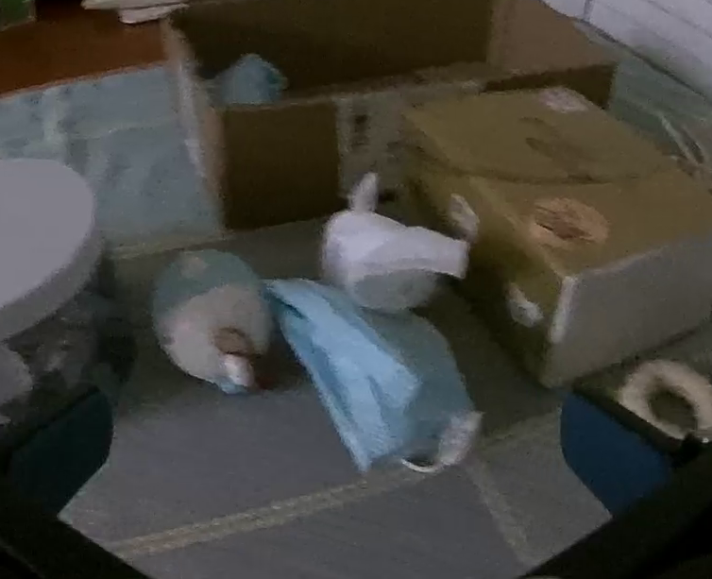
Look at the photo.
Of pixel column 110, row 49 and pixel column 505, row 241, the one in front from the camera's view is pixel column 505, row 241.
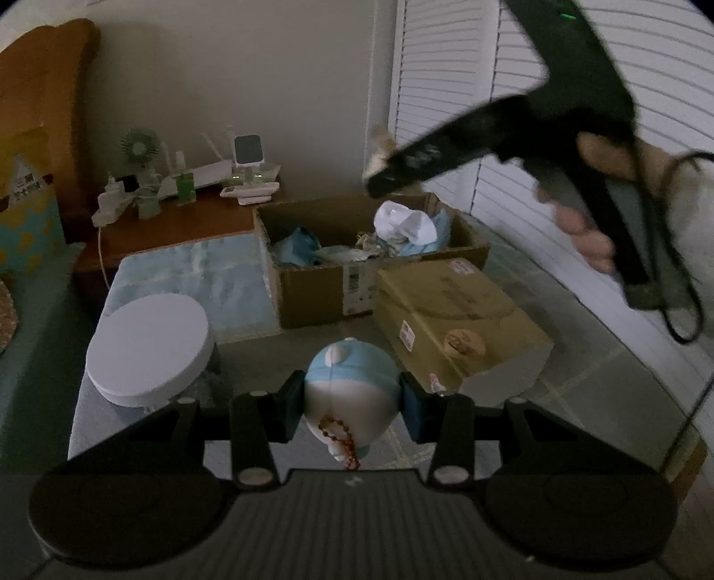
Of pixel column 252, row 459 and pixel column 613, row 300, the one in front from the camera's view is pixel column 252, row 459.
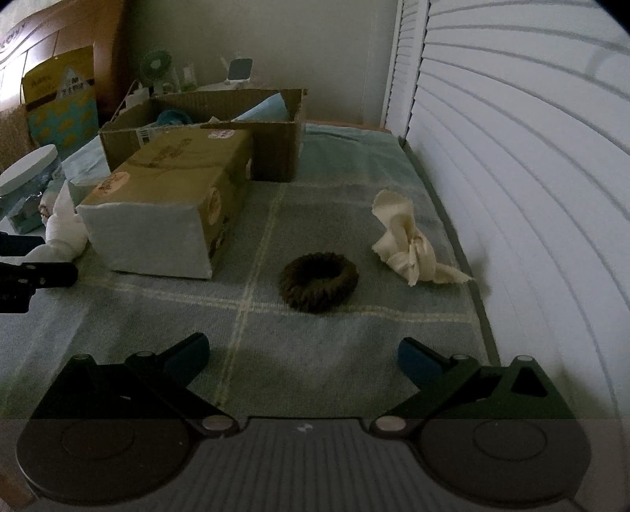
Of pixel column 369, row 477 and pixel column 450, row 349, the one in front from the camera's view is pixel column 369, row 477.
